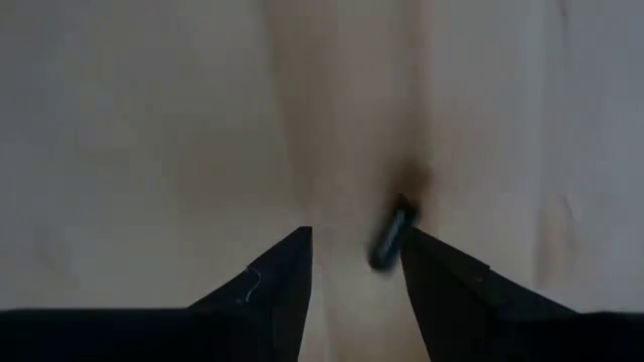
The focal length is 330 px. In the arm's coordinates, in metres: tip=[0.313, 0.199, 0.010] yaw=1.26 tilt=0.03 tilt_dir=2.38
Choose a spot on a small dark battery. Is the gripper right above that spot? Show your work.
Small dark battery: pixel (390, 236)
Spot straight below the gripper: (352, 219)
Gap right in the image ≈ 0.015 m
Gap up in the image ≈ -0.008 m
Image right, in the arm's axes = (cos(yaw), sin(yaw)) = (cos(1.26), sin(1.26)) = (0.306, 0.952)
Image up, in the arm's axes = (-sin(yaw), cos(yaw)) = (-0.952, 0.306)
Move = gap right × image right + gap up × image up = 0.015 × (0.306, 0.952) + (-0.008) × (-0.952, 0.306) = (0.012, 0.012) m
Goal = tip + move = (0.313, 0.199) + (0.012, 0.012) = (0.325, 0.211) m
Length of the move = √(0.012² + 0.012²) = 0.017 m
Lined up (within 0.02 m)? 0.017 < 0.02, so yes
